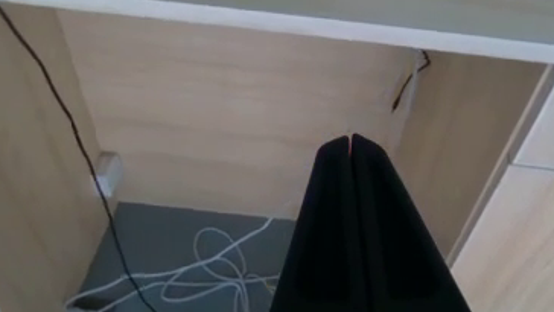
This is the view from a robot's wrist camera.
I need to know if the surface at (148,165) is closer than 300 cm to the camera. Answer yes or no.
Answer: Yes.
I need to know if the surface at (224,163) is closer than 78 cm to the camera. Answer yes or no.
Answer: No.
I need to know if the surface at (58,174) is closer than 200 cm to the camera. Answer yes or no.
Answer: Yes.
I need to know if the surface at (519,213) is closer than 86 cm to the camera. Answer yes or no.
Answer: Yes.
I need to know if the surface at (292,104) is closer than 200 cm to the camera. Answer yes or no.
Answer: Yes.
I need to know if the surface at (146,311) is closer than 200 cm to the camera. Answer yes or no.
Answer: Yes.
